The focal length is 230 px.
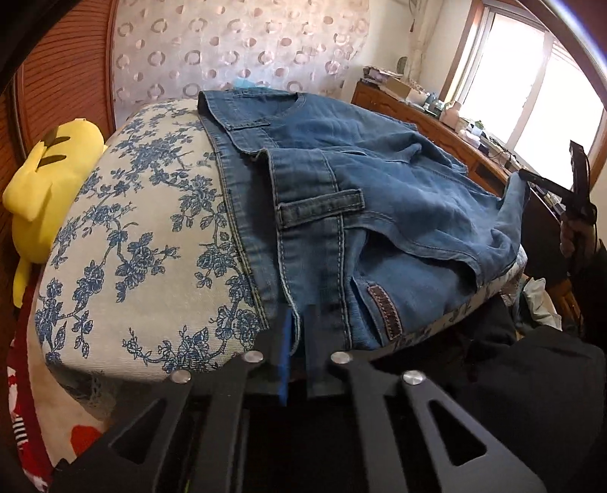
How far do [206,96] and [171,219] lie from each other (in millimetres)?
259

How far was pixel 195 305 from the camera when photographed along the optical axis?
0.395 ft

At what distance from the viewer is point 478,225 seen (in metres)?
0.244

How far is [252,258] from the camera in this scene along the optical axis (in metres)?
0.145

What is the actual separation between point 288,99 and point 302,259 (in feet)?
1.135

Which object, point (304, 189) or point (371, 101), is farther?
point (371, 101)

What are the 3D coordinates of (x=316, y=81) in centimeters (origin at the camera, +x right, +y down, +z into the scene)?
(18.5, -165.8, 179.6)

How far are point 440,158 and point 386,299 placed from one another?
36.7 cm

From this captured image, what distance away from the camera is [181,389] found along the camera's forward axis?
5.8 cm

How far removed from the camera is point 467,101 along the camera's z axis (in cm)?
132.2

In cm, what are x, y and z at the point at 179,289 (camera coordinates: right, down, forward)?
(-6.9, 2.0, 12.4)

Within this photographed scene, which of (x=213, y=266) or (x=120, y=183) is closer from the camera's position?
(x=213, y=266)

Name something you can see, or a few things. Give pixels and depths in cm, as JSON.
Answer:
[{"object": "pants", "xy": [342, 182], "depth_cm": 15.3}, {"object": "bed", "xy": [114, 247], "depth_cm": 12.7}]

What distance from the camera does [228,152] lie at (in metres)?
0.222

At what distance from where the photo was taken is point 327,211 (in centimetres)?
14.6

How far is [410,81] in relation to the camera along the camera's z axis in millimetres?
1525

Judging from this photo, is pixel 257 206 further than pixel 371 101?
No

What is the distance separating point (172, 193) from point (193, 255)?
0.238 ft
